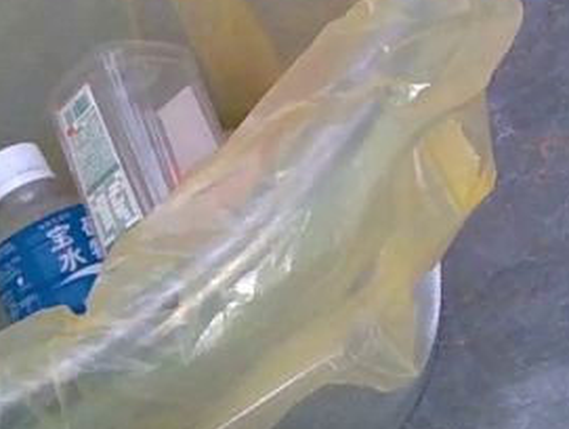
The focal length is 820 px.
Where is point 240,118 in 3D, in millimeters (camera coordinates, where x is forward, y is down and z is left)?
(403, -47, 22)

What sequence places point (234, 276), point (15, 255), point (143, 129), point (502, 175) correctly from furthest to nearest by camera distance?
point (502, 175) > point (15, 255) > point (143, 129) > point (234, 276)

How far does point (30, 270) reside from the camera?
1.137ft

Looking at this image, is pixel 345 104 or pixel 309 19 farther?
pixel 309 19

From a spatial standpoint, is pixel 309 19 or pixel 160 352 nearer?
pixel 160 352

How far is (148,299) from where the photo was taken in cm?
13.0

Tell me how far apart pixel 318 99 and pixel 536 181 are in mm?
311

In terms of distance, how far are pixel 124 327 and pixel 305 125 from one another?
43mm

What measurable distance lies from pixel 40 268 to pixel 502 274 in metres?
0.218

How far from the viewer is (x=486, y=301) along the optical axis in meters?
0.402

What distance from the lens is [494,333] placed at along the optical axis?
39.4 cm

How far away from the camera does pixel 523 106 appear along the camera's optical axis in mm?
442

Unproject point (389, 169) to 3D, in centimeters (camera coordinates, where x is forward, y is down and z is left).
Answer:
(13.5, -0.7, -1.7)

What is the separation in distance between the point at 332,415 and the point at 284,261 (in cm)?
27.7

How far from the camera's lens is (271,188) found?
5.17 inches

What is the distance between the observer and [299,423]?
39.1 centimetres

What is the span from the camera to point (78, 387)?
13.0 cm

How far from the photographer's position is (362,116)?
13.3 cm

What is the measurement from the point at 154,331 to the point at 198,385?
0.045ft

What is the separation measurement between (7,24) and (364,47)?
0.232m

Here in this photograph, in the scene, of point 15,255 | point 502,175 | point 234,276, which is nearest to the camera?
point 234,276

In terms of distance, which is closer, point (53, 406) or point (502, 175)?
point (53, 406)

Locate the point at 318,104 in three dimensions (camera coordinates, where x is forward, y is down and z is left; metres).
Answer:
(0.136, -0.018, -0.006)
